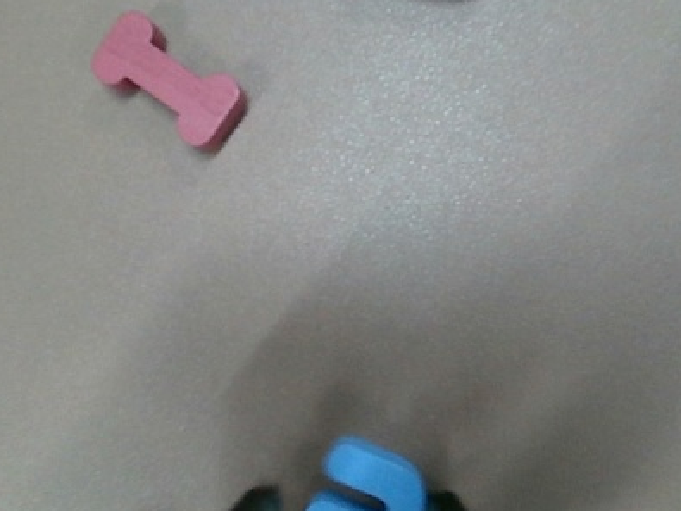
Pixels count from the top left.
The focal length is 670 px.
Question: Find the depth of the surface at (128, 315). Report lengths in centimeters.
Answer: 15.4 cm

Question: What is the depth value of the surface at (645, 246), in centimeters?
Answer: 14.0 cm

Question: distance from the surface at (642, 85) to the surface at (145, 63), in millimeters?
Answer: 107 mm

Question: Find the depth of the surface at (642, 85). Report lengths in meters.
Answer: 0.141 m

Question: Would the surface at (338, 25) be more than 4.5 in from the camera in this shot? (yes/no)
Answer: yes

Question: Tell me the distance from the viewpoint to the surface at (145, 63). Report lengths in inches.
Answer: 5.8 in

